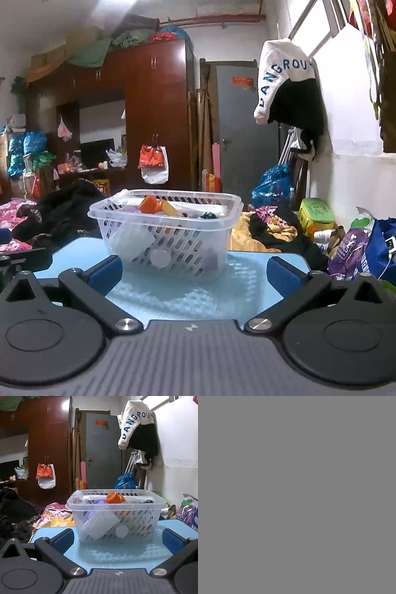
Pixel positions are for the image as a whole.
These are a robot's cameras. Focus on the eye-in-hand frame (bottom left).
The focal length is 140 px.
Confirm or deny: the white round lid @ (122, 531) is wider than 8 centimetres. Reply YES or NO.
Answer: NO
